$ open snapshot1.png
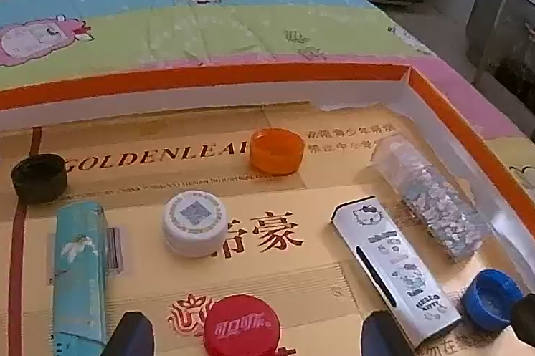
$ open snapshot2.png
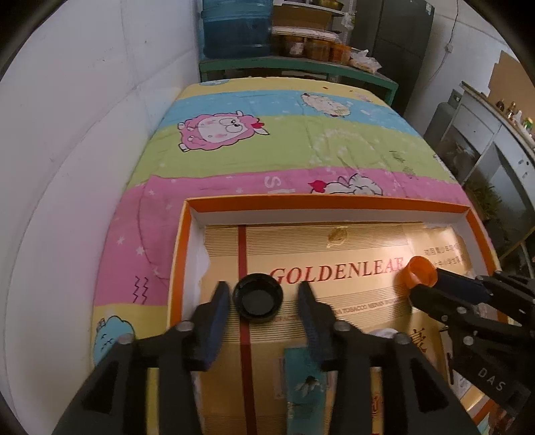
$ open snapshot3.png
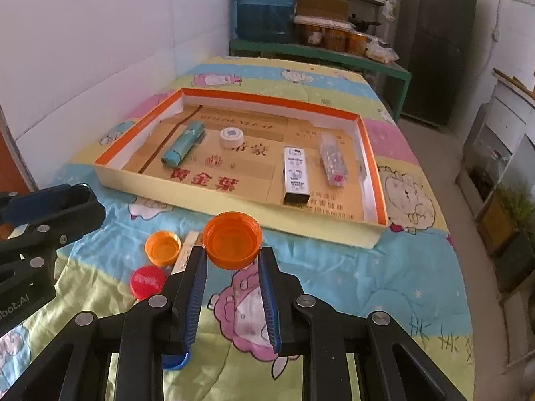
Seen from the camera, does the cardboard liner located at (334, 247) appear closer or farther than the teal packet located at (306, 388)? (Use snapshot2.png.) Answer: farther
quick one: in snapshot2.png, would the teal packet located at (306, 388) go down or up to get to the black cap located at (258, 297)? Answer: up
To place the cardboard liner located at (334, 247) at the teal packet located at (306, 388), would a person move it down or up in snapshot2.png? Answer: down
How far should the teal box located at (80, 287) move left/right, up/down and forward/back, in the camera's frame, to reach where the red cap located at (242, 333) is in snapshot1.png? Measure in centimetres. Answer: right by 7, down by 2, back by 0
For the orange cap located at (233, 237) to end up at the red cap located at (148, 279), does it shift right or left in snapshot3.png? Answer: left
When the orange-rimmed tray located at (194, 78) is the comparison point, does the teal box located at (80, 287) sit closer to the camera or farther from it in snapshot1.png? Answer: closer
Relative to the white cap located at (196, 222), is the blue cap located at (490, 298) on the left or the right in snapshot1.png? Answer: right
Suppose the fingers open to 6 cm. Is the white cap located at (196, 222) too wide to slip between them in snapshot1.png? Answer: No
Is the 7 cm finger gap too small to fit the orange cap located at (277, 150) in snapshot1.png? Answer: No
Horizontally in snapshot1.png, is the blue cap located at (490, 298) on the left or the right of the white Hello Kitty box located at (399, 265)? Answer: right
